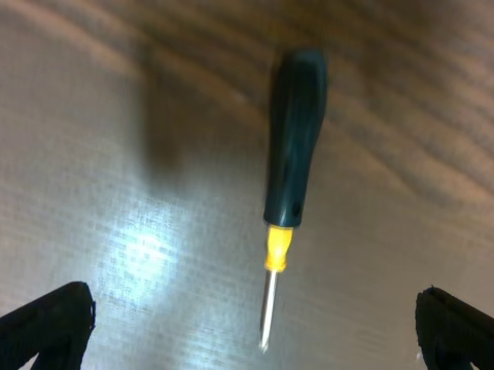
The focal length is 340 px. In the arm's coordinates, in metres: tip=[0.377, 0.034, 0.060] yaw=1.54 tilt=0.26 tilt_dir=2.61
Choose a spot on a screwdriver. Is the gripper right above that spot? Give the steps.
Screwdriver: pixel (298, 93)
Spot straight below the gripper: (236, 221)
Error right in the image ≈ 0.024 m
Error up in the image ≈ 0.061 m
Image right, in the arm's axes = (cos(yaw), sin(yaw)) = (cos(1.54), sin(1.54)) = (0.031, 1.000)
Image up, in the arm's axes = (-sin(yaw), cos(yaw)) = (-1.000, 0.031)
Move = error right * image right + error up * image up = 0.024 * (0.031, 1.000) + 0.061 * (-1.000, 0.031) = (-0.060, 0.026) m
New position = tip + move = (0.377, 0.034) + (-0.060, 0.026) = (0.317, 0.060) m
Distance to move = sqrt((-0.060)^2 + 0.026^2) = 0.065 m
Lined up (within 0.02 m)? 0.065 >= 0.02, so no
